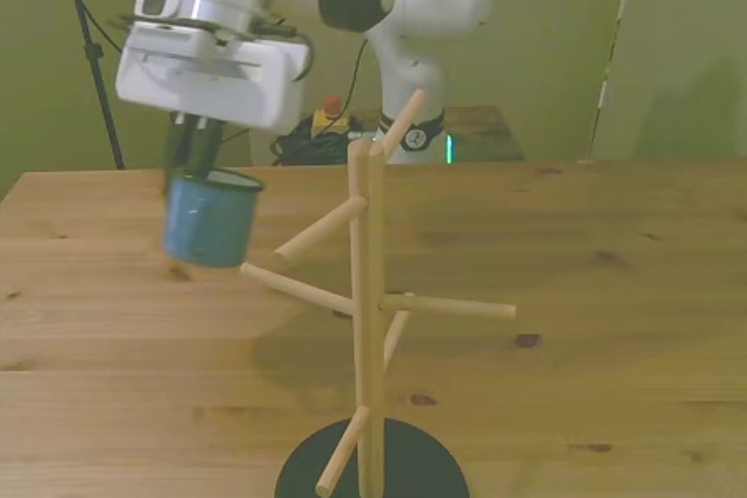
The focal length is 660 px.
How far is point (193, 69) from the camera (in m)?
0.608
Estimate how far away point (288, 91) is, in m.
0.573
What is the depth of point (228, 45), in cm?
59.1
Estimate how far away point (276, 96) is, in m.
0.562
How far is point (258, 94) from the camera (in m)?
0.570
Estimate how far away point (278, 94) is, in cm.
56.2
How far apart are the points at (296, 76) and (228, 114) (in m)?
0.070
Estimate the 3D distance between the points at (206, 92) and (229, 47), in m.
0.046
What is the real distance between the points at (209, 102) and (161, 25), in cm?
9.3
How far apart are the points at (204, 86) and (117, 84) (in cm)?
10.8
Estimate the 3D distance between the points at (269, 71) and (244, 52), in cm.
3.4
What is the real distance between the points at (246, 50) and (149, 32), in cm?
11.3
